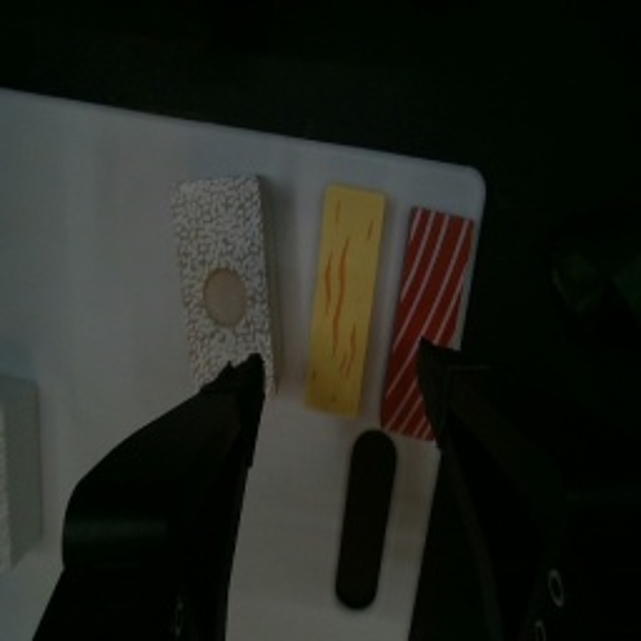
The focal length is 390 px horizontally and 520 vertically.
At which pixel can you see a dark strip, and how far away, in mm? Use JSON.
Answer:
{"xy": [366, 514], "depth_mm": 196}

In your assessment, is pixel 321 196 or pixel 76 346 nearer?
pixel 321 196

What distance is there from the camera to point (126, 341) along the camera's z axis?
0.620 feet

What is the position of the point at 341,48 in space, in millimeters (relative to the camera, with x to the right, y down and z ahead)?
(8, -82, 159)

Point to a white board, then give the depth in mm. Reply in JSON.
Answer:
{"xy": [101, 201], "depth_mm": 177}

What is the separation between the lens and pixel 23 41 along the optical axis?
17.2 centimetres

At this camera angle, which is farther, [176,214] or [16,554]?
[16,554]

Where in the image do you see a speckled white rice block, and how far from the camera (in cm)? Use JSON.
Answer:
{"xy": [224, 271], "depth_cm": 15.7}

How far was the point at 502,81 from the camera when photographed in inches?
6.16

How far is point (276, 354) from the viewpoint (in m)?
0.170

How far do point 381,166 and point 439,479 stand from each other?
11.5cm

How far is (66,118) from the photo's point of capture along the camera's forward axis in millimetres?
172

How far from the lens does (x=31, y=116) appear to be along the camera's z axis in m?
0.174

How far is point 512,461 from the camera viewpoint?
0.087m

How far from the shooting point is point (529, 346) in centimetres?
17.6

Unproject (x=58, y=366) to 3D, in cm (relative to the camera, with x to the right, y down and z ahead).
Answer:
(-13.2, 1.8, 19.5)

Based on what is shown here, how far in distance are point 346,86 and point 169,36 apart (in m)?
0.077

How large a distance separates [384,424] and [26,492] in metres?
0.184

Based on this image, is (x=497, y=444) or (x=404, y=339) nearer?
(x=497, y=444)
